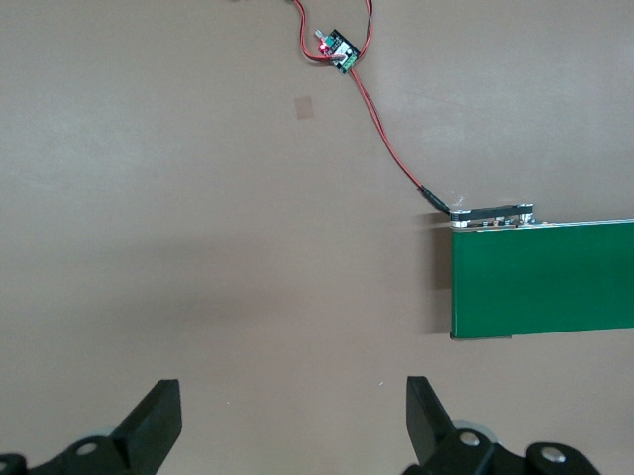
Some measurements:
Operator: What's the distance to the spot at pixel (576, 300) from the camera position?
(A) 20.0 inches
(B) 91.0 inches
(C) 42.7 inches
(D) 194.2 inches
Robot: A
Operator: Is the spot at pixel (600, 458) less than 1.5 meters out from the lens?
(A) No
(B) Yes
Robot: B
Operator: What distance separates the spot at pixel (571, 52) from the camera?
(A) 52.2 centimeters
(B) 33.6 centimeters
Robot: A
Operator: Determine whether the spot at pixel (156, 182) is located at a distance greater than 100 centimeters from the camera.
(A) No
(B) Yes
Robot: A
